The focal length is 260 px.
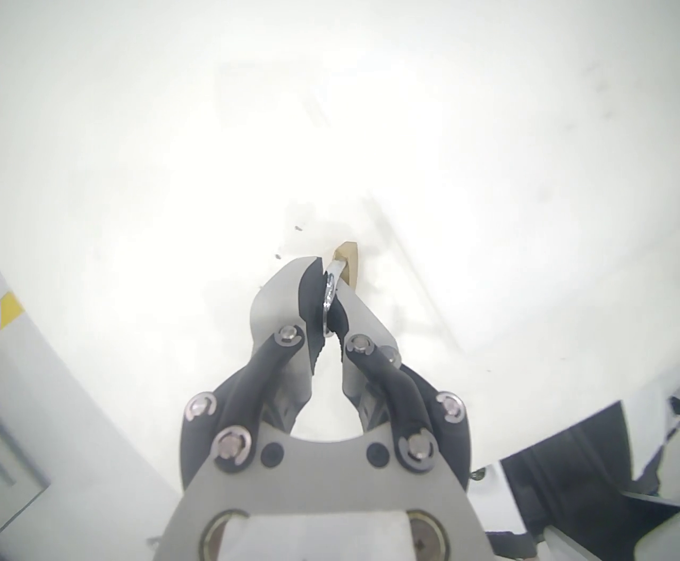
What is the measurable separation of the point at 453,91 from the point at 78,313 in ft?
0.977

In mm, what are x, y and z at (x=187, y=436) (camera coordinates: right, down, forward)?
(-39, 43, 68)

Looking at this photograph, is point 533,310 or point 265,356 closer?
point 265,356

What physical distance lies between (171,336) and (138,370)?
1.75 inches

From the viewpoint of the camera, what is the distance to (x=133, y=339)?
0.607 feet

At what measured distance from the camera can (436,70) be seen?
0.464 feet

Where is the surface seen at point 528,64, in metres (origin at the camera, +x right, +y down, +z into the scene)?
(0.119, -0.129, 0.138)

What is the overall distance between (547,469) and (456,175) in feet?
2.837

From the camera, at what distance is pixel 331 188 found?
159 mm

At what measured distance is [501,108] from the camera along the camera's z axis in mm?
145

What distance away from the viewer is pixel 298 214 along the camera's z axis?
0.163 m

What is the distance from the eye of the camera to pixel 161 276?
0.569ft

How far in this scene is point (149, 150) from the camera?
154 millimetres

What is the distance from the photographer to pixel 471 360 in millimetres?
186

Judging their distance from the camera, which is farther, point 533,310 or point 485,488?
point 485,488

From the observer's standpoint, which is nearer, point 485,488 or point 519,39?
point 519,39

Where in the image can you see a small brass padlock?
(349, 262)

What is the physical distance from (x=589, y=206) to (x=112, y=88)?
0.316 m
